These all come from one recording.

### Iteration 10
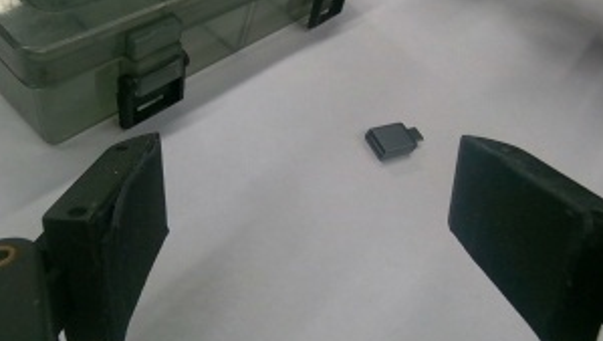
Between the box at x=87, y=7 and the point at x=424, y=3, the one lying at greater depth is the point at x=424, y=3.
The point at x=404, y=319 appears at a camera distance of 156 millimetres.
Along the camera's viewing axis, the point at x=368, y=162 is 194 millimetres out.

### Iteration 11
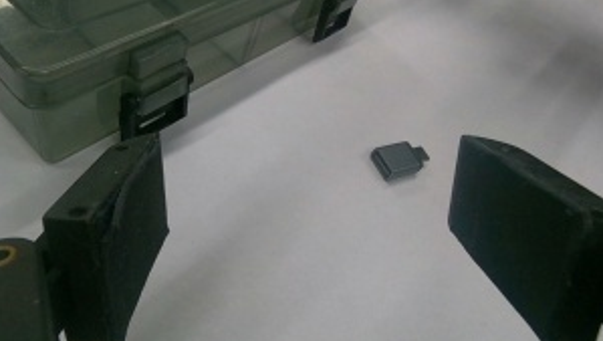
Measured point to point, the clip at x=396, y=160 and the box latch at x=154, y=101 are 104 millimetres apart.
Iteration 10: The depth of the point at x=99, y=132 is 156 millimetres.
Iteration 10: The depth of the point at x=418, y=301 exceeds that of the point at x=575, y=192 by 86 millimetres.
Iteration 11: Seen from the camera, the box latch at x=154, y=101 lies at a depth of 142 millimetres.
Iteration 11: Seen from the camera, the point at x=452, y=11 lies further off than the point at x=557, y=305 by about 230 millimetres.
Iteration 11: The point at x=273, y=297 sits 145 millimetres from the camera.
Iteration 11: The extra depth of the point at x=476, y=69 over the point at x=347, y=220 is 101 millimetres.
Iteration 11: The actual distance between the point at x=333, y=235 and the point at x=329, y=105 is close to 68 millimetres.
